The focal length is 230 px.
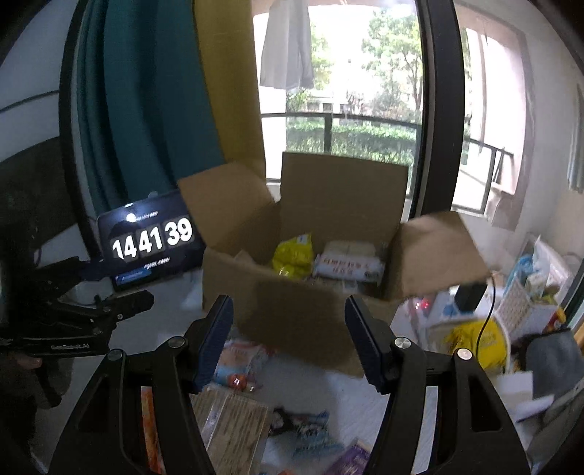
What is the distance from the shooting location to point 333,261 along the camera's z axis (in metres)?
0.415

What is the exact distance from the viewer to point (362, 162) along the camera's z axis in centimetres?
40.3

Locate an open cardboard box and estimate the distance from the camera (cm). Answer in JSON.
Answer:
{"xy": [302, 314], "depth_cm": 25.8}

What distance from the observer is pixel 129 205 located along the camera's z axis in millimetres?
397

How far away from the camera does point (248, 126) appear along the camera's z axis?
1.310 feet

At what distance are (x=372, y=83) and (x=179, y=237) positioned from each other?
179.8cm

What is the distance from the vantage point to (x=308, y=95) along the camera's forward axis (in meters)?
1.589

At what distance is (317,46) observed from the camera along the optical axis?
4.226ft

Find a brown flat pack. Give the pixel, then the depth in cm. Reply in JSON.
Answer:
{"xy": [233, 423], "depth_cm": 16.1}

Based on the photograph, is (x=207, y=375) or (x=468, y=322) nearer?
(x=207, y=375)

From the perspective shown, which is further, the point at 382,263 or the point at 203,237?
the point at 382,263

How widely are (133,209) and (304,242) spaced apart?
0.373 meters

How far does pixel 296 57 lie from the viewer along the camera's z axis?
0.843 m

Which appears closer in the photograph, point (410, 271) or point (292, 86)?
point (410, 271)

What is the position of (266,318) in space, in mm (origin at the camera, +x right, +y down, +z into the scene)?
(-30, 104, 280)

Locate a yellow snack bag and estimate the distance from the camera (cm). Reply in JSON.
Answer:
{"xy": [292, 255], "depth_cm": 38.4}

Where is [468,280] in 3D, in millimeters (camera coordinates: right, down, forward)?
(197, 45, 185)

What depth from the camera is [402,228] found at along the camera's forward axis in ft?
1.232

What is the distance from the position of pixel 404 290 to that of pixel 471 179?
2008mm

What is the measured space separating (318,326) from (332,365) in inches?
2.45

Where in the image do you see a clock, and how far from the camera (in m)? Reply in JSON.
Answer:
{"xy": [154, 239], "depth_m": 0.421}
